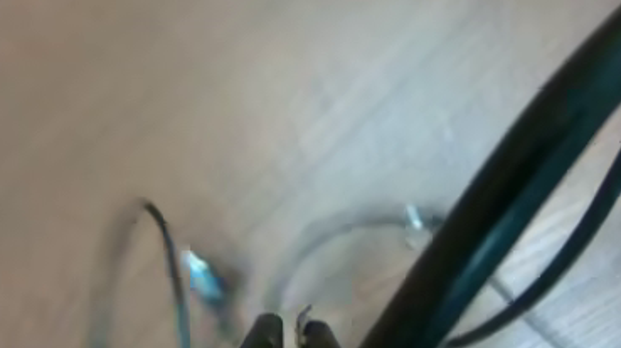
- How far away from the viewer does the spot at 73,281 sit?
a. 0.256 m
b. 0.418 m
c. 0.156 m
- b
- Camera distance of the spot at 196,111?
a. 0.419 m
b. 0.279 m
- a
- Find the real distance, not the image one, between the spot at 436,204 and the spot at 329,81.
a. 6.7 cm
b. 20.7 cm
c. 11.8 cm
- c
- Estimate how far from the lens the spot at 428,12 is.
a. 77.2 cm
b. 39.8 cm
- b
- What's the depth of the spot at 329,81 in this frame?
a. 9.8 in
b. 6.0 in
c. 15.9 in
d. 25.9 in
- c
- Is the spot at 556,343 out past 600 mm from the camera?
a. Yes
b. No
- b
